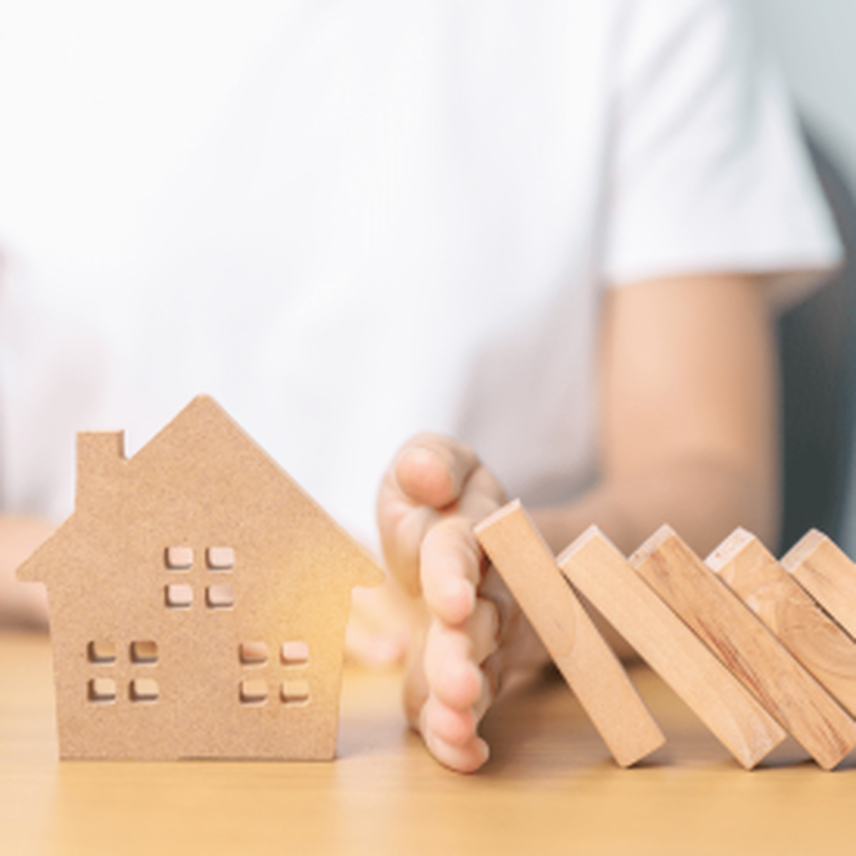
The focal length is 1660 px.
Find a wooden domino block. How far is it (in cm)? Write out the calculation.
Position in the image: (568, 633)
Opposite edges: (496, 512), (645, 754)
Apparent span = sqrt((645 - 496)^2 + (754 - 512)^2) = 284 px
Real span: about 7.4 cm
Distance from the camera = focal length * real span / apparent span = 1660 * 7.4 / 284 = 43.3 cm
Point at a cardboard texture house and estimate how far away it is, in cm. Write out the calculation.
Position in the image: (197, 602)
Opposite edges: (163, 431), (225, 757)
Apparent span = sqrt((225 - 163)^2 + (757 - 431)^2) = 332 px
Real span: about 8.7 cm
Distance from the camera = focal length * real span / apparent span = 1660 * 8.7 / 332 = 43.5 cm
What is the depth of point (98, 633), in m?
0.44
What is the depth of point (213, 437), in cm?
42.8
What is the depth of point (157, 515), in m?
0.43
